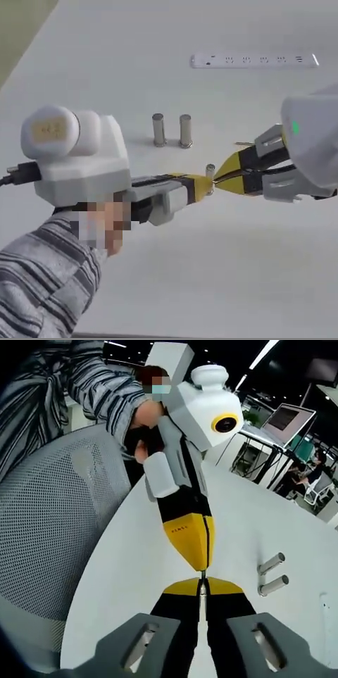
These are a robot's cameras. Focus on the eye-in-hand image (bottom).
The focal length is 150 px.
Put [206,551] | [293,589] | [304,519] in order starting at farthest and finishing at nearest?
[304,519]
[293,589]
[206,551]

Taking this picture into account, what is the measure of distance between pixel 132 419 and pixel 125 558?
0.198 metres

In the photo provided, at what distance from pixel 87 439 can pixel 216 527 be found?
1.058ft

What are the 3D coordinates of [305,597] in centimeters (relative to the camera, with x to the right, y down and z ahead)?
(32.7, 22.5, 19.8)

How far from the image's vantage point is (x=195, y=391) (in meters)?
0.100

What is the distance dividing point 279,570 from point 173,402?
37.3 cm

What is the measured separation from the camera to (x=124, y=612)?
0.166m

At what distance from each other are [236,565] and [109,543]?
0.782 ft

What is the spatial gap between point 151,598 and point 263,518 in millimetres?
367

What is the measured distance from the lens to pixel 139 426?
14.7 centimetres

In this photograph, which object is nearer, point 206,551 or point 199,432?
point 206,551

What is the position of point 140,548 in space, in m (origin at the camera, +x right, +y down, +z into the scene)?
(-0.050, 0.066, 0.243)

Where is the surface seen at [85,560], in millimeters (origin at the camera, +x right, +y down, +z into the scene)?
(-157, 91, 231)

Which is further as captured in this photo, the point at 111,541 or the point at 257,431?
the point at 257,431

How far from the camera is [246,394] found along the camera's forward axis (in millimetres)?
2941

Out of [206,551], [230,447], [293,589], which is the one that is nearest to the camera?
[206,551]

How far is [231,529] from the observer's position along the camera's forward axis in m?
0.314

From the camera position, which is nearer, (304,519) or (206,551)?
(206,551)

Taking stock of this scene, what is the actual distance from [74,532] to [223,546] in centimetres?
28.4

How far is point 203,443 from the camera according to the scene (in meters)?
0.149

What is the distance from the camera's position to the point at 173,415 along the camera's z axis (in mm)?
108

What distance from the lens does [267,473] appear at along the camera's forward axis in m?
1.669

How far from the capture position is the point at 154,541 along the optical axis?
0.258 metres
